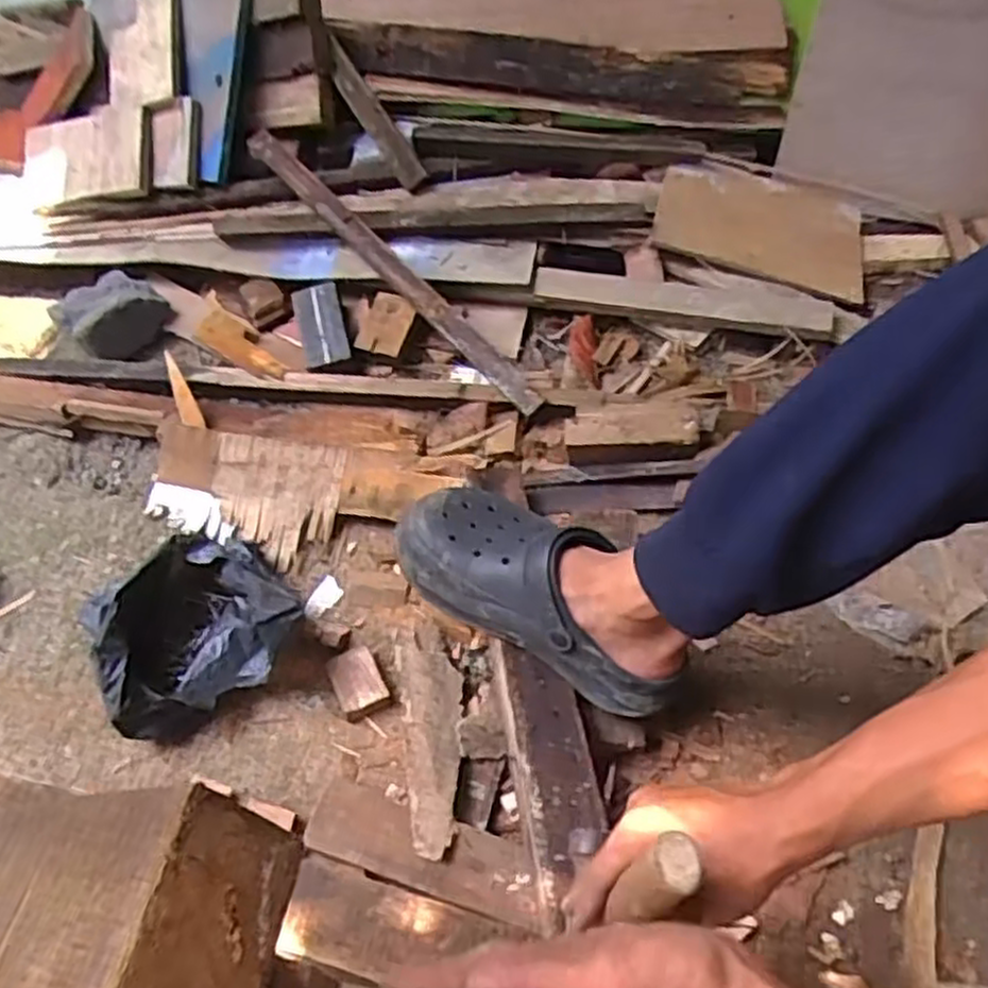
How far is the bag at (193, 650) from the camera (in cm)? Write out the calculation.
Opposite edges: (112, 725), (294, 588)
True span ≈ 20.4 cm
Apparent span = sqrt((294 - 112)^2 + (725 - 588)^2) = 228 px
Focal length ≈ 830 px
Distance from the camera = focal length * true span / apparent span = 830 * 20.4 / 228 = 74.3 cm
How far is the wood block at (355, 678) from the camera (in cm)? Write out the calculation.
Opposite edges: (343, 652), (371, 713)
True span ≈ 6.1 cm
Apparent span = sqrt((371 - 343)^2 + (713 - 652)^2) = 67 px
Distance from the camera = focal length * true span / apparent span = 830 * 6.1 / 67 = 75.6 cm
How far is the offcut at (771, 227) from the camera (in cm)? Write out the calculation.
Opposite edges: (658, 196), (863, 258)
True span ≈ 27.3 cm
Apparent span = sqrt((863 - 658)^2 + (258 - 196)^2) = 214 px
Distance from the camera = focal length * true span / apparent span = 830 * 27.3 / 214 = 105.9 cm
